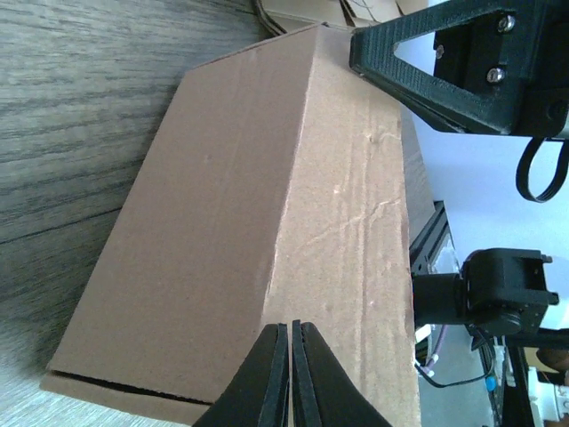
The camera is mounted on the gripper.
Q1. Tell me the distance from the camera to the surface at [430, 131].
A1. About 66.7 centimetres.

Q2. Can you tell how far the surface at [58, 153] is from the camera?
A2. About 15.7 centimetres.

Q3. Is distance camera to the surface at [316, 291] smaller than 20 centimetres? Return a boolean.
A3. True

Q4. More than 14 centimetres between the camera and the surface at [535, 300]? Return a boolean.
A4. True

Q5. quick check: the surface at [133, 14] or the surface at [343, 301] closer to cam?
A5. The surface at [343, 301].

